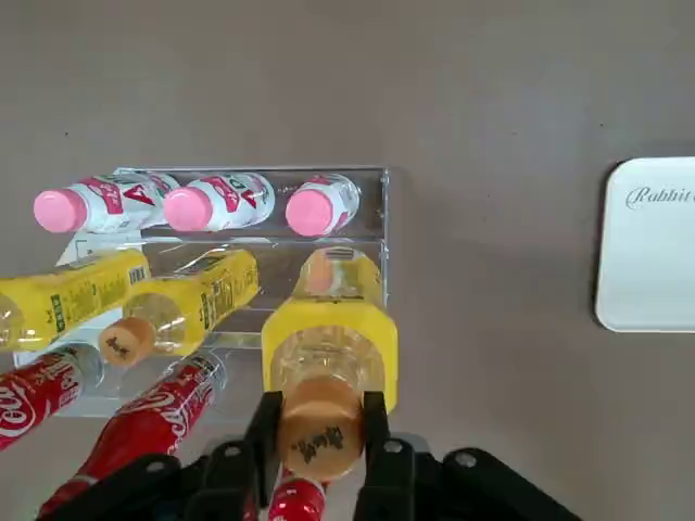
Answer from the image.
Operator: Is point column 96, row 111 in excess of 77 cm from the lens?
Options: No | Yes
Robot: No
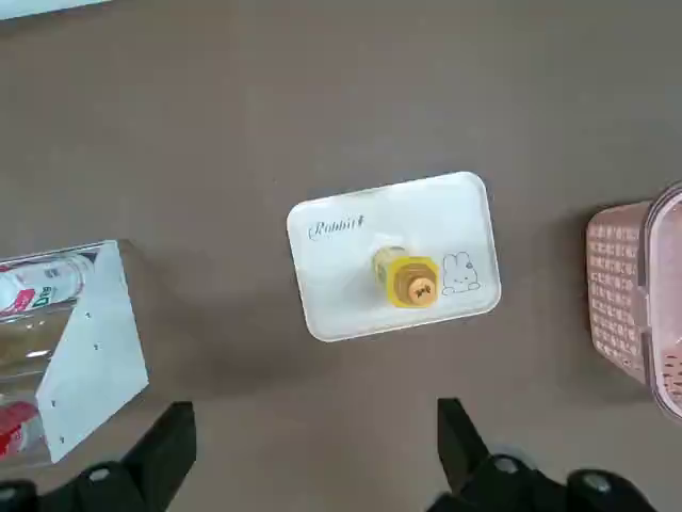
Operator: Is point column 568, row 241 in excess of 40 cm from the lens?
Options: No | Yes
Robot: Yes
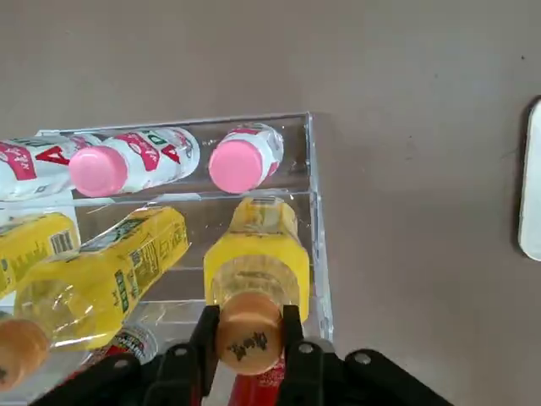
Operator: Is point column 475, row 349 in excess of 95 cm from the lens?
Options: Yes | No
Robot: No
